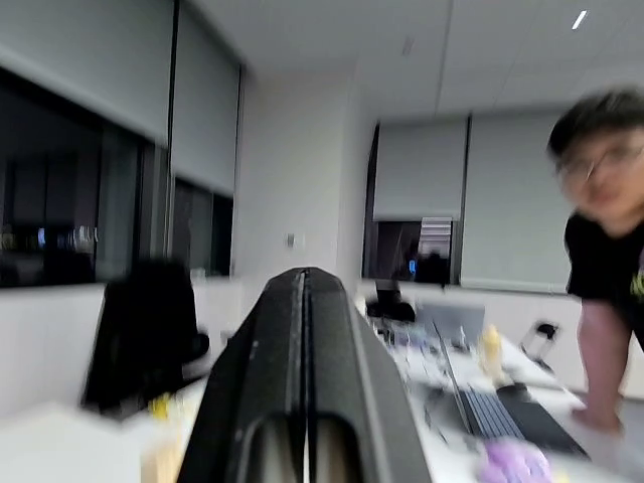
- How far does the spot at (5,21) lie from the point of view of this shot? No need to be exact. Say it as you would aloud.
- One hundred twelve centimetres
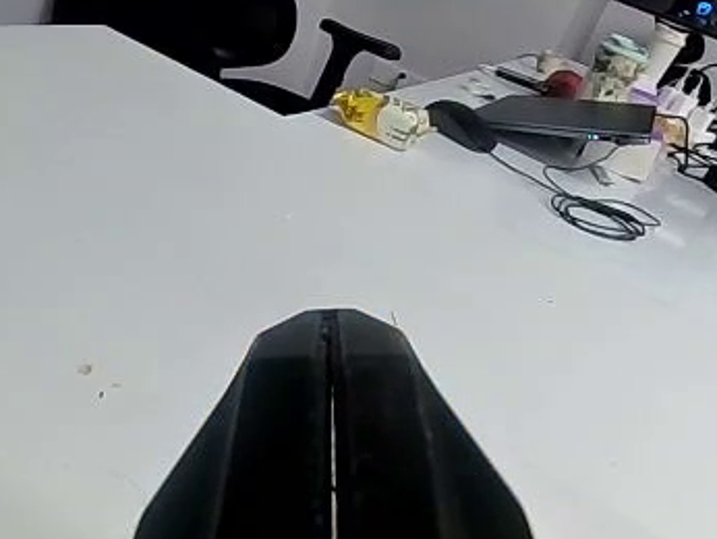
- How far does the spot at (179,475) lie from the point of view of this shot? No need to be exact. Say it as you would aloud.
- Seven centimetres
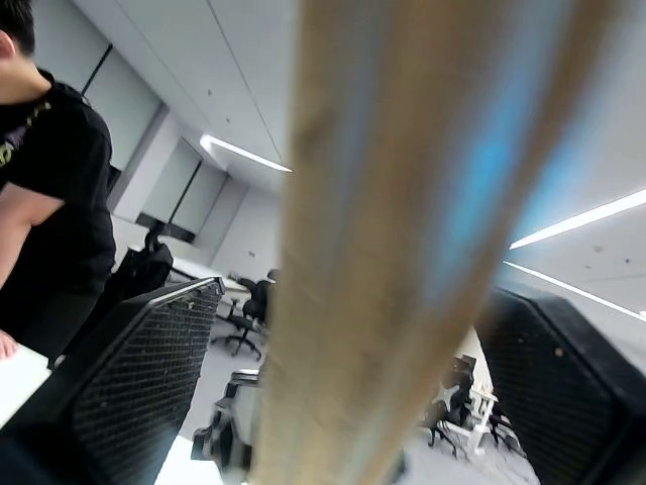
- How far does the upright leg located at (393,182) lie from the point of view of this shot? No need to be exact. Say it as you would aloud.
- Five centimetres
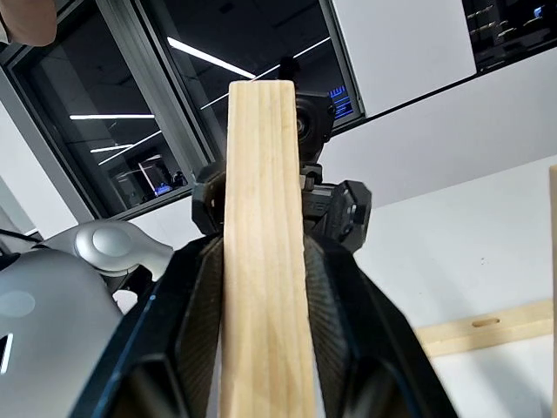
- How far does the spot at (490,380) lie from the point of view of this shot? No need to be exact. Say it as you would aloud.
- Twenty-eight centimetres
